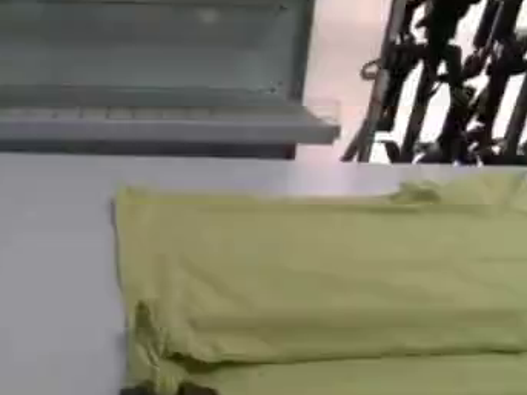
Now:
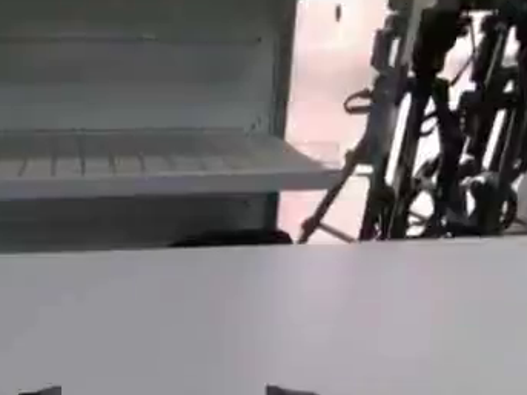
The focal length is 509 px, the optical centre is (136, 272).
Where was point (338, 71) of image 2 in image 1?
[361, 39]
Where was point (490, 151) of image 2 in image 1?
[501, 118]
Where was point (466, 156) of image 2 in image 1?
[476, 122]
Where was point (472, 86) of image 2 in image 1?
[476, 52]
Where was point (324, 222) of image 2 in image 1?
hidden
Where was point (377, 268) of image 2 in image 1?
[308, 176]
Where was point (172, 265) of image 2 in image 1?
[145, 166]
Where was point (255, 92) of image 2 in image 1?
[277, 58]
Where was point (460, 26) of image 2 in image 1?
out of view
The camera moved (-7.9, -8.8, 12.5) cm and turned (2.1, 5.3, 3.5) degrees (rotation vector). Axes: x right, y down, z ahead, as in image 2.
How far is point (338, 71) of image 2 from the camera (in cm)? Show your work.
Same point in image 1: (361, 39)
Lens distortion: small
Corrected for the turn = (361, 39) rotated by (-2.1, -5.3, -3.5) degrees = (291, 57)
Disparity in x = 291 − 338 = -47 px
Pixels from centre = 291 − 136 = 155 px
Depth = (focal length × move right − pixels from centre × move ahead) ÷ disparity = (509 × (-7.9) − 155 × 12.5) ÷ (-47) = (-4021.1 − 1937.5) ÷ (-47) = -5958.6 ÷ (-47) = 126.8 cm
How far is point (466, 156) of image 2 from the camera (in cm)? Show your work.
Same point in image 1: (476, 122)
Lens distortion: small
Corrected for the turn = (476, 122) rotated by (-2.1, -5.3, -3.5) degrees = (400, 132)
Disparity in x = 400 − 466 = -66 px
Pixels from centre = 400 − 136 = 264 px
Depth = (focal length × move right − pixels from centre × move ahead) ÷ disparity = (509 × (-7.9) − 264 × 12.5) ÷ (-66) = (-4021.1 − 3300) ÷ (-66) = -7321.1 ÷ (-66) = 110.9 cm
